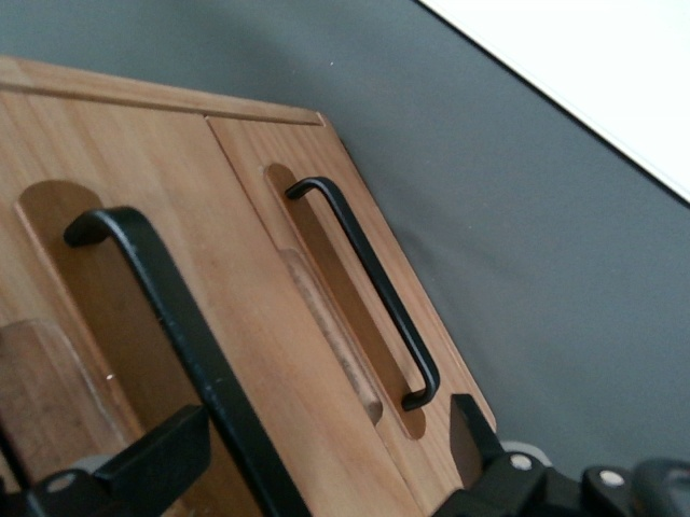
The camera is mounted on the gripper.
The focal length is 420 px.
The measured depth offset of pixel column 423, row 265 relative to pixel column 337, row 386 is 155 mm.
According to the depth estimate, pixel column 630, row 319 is 326 mm from the camera.
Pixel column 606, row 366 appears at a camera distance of 342 mm.
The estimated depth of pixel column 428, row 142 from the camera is 360 mm.
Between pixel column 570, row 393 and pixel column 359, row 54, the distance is 352 mm.
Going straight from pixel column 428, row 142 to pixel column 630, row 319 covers 217 mm.
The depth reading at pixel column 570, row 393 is 360 mm.
